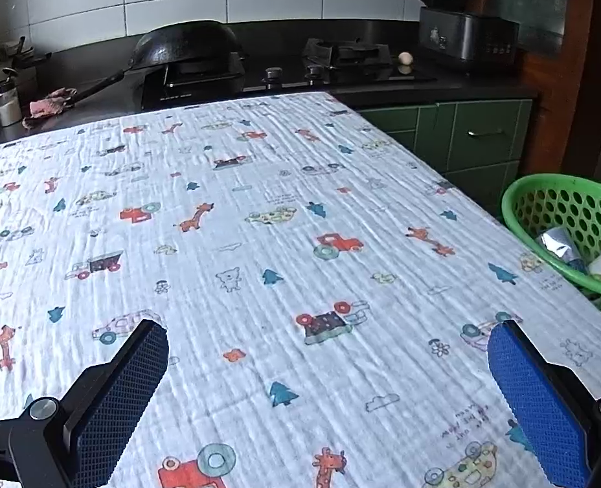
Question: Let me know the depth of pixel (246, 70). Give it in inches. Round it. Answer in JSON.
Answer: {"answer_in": 40}

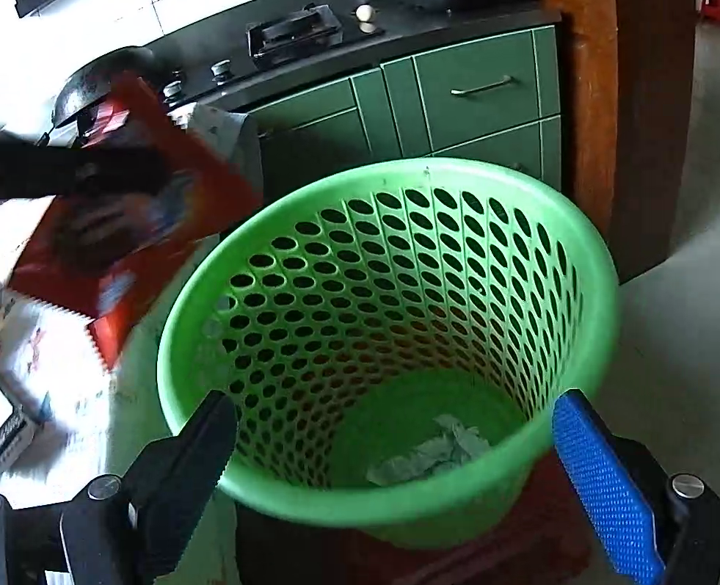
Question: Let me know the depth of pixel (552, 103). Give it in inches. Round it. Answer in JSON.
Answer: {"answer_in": 34}

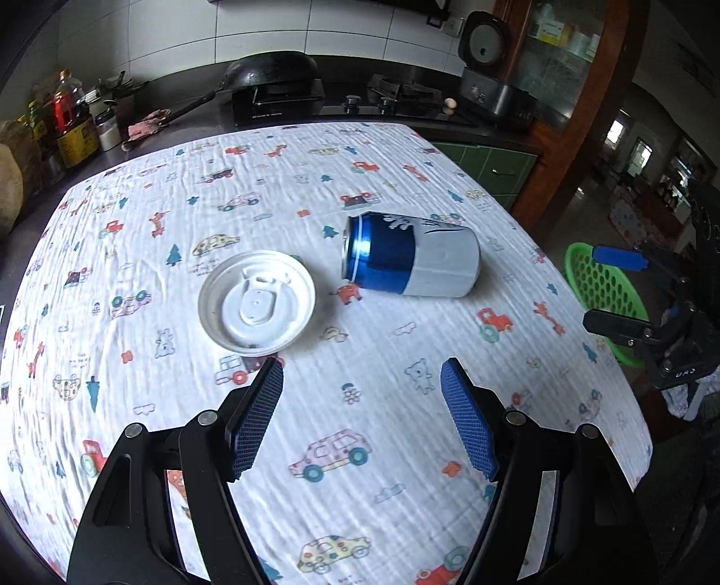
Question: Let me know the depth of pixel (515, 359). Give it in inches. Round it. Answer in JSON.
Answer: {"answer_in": 9}

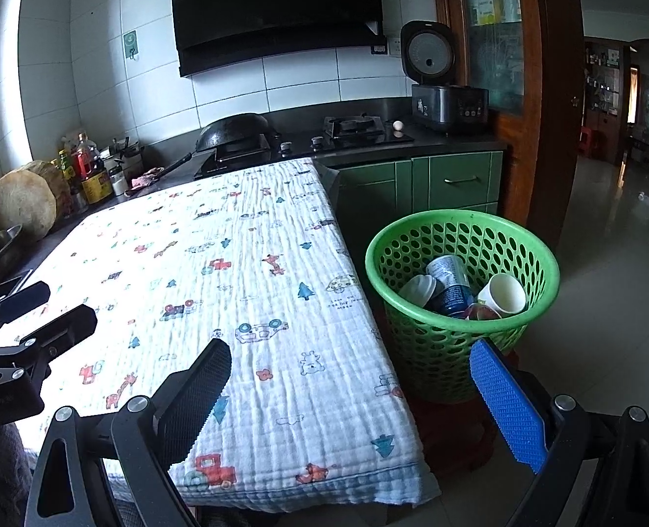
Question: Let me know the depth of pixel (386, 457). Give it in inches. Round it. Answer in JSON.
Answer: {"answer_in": 7}

